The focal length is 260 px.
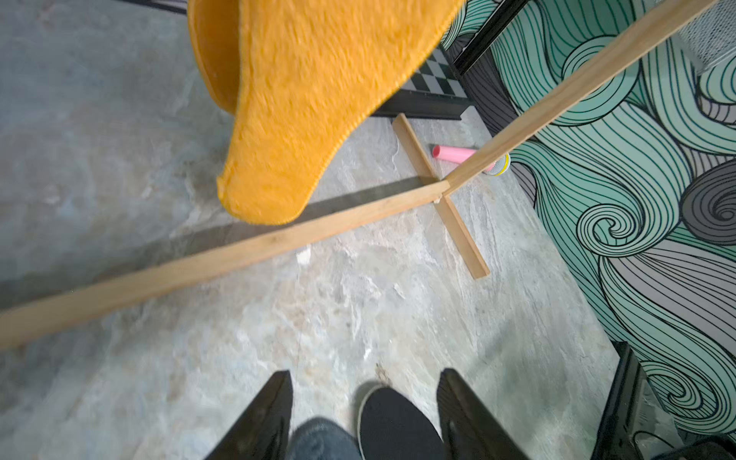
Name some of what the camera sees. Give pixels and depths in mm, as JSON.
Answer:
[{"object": "mustard yellow insole", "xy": [303, 100], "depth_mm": 124}]

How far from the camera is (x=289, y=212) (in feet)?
0.64

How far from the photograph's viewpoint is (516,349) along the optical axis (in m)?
0.38

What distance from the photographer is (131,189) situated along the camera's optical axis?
21.4 cm

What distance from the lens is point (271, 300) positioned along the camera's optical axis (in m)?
0.24

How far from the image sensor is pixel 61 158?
0.20 metres

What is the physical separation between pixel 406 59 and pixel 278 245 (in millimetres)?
166

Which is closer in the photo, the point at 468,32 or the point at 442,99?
the point at 442,99

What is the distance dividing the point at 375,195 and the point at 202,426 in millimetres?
276

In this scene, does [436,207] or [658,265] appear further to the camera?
[658,265]

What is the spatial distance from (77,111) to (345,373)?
31.4cm

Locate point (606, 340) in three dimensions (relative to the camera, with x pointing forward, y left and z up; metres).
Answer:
(0.526, -0.498, -0.203)

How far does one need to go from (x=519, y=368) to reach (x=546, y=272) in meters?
0.23

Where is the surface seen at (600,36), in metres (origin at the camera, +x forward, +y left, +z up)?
(0.496, -0.458, 0.358)

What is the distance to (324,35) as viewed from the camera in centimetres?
10.3

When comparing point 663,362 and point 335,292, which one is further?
point 663,362

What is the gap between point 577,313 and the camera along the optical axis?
50.8 centimetres

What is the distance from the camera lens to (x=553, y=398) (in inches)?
14.88
